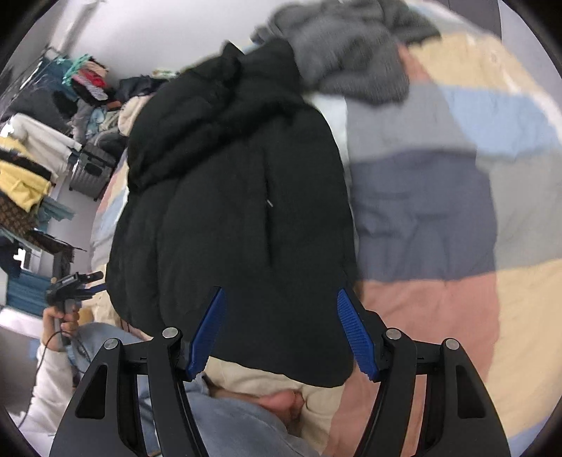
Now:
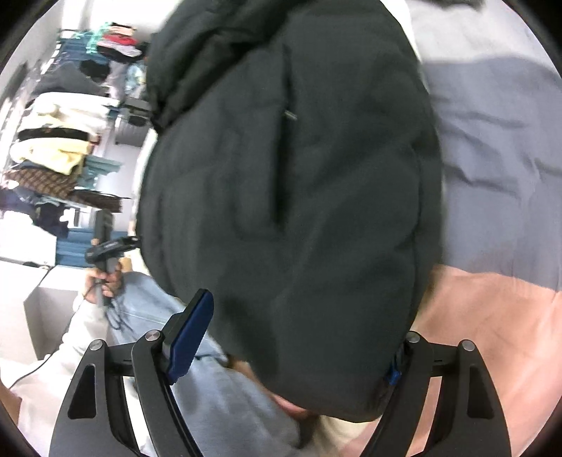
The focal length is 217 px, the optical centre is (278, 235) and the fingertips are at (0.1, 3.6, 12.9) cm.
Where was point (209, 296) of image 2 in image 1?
[223, 294]
